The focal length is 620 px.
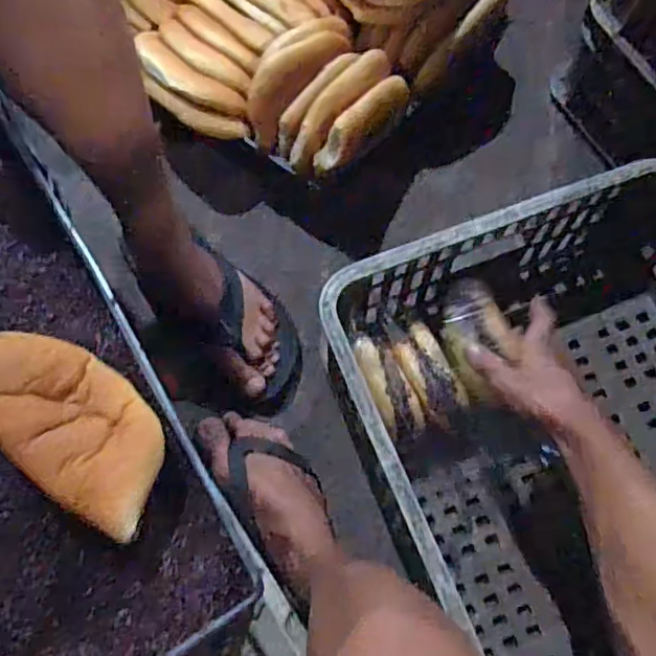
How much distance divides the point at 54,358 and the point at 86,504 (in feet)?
0.294

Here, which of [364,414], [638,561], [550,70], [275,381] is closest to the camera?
[638,561]

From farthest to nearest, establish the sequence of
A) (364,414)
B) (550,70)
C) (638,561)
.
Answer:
(550,70), (364,414), (638,561)

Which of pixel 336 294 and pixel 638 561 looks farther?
pixel 336 294

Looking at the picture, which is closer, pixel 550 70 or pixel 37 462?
pixel 37 462

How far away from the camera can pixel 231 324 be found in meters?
0.655

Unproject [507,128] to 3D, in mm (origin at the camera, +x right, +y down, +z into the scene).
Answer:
(233, -258, 810)

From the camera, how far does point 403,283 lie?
0.647m

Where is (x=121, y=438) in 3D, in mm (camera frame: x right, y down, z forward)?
(-125, 67, 370)

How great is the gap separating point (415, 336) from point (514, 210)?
157mm

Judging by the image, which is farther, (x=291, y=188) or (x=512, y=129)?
(x=512, y=129)

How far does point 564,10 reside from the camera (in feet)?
2.575

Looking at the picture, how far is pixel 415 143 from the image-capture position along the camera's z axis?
765mm

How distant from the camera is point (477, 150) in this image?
0.798 m

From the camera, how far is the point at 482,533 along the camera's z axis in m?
0.640

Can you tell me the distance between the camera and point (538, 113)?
0.815m

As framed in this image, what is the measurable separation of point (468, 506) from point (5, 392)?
47.0 centimetres

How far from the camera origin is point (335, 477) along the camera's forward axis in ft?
2.204

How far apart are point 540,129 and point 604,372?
0.332 meters

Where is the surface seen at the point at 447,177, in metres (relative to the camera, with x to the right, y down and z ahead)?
(0.150, -0.190, 0.789)

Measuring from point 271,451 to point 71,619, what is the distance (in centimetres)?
28.2

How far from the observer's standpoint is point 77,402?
1.213 ft

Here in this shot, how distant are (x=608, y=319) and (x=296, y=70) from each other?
45.9 centimetres
